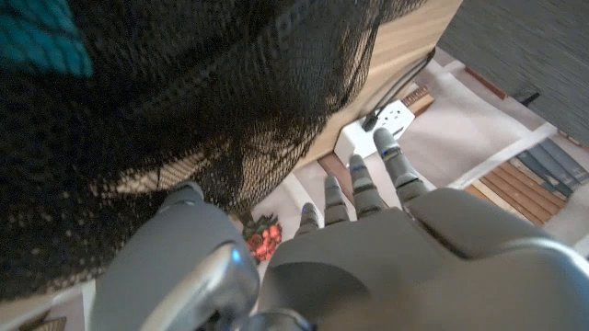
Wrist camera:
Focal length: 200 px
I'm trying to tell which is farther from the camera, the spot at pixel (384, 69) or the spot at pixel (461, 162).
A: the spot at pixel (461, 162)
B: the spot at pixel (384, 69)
A: the spot at pixel (461, 162)
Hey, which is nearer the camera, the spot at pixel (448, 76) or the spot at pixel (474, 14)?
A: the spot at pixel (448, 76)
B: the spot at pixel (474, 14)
A: the spot at pixel (448, 76)
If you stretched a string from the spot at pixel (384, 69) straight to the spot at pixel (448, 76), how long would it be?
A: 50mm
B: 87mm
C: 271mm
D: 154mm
C: 271mm
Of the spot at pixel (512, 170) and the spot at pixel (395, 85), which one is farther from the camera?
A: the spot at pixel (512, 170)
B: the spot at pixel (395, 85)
A: the spot at pixel (512, 170)
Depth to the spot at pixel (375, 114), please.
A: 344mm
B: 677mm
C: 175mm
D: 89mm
A: 344mm
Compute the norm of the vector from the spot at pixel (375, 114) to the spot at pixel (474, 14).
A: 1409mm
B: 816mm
A: 1409mm
